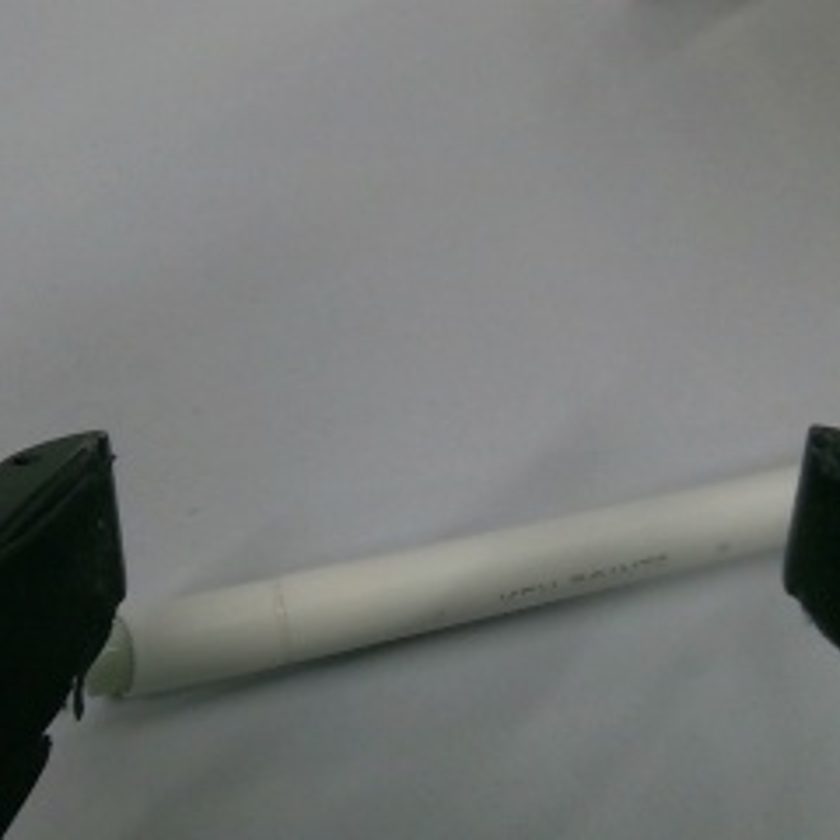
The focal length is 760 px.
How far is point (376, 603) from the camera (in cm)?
11.3
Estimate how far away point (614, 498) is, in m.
0.135
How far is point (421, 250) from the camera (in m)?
0.161
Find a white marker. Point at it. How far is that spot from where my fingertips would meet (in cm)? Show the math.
Where the fingertips would meet: at (440, 470), depth ≈ 11.4 cm
White marker: at (474, 586), depth ≈ 11.6 cm
Forward = object depth − fingertip depth = 11.6 − 11.4 = 0.2 cm
Right of the fingertips ≈ 0.6 cm
Down from the fingertips ≈ 1.8 cm
Total distance = √(forward² + right² + down²) = √(0.2² + 0.6² + 1.8²) = 1.9 cm
